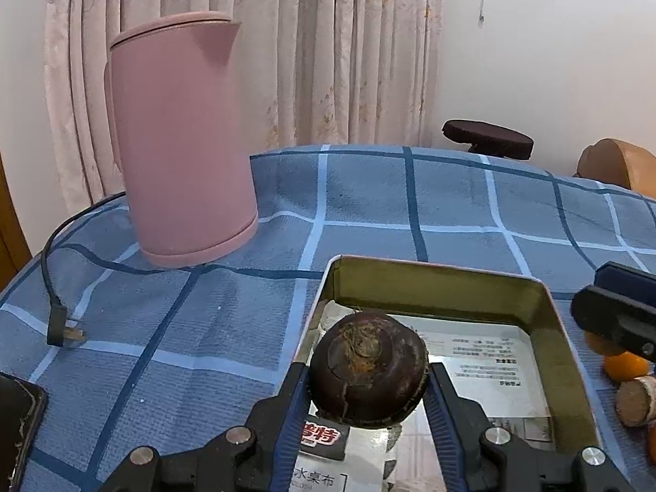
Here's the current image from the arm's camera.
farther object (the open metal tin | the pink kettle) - the pink kettle
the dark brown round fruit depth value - 10.3 cm
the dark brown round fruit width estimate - 3.9 cm
